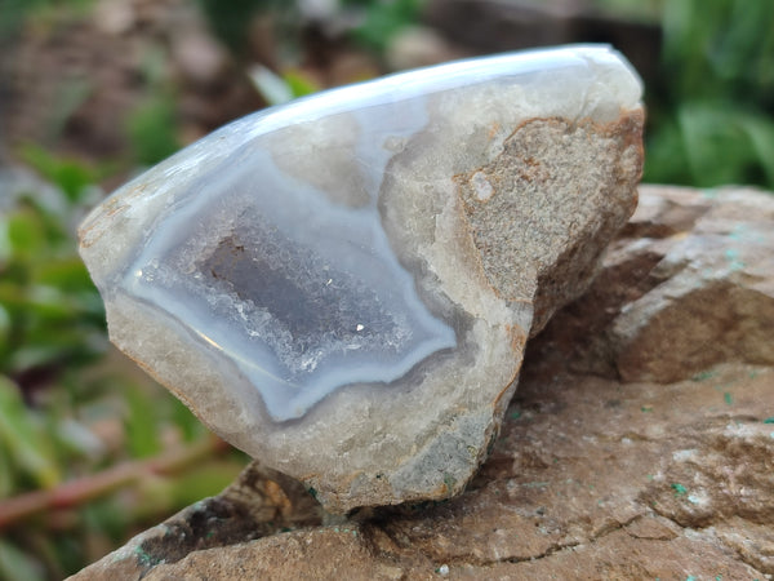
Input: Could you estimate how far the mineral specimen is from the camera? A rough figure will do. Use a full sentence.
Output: The scene depth at the mineral specimen is 154 mm.
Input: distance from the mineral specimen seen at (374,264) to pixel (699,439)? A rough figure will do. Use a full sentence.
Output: From the mineral specimen seen at (374,264) to pixel (699,439) it is 54 mm.
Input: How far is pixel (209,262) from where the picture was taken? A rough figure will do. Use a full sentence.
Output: The distance between the lens and pixel (209,262) is 153 mm.
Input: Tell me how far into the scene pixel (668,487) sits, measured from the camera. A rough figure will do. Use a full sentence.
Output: Relative to the camera, pixel (668,487) sits at a depth of 159 mm.
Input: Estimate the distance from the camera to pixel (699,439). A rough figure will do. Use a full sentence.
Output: The scene depth at pixel (699,439) is 162 mm.
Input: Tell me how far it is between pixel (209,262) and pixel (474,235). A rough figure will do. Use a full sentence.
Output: The 3D distance between pixel (209,262) and pixel (474,235) comes to 37 mm.
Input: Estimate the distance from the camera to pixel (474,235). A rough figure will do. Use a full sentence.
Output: Pixel (474,235) sits 155 mm from the camera.
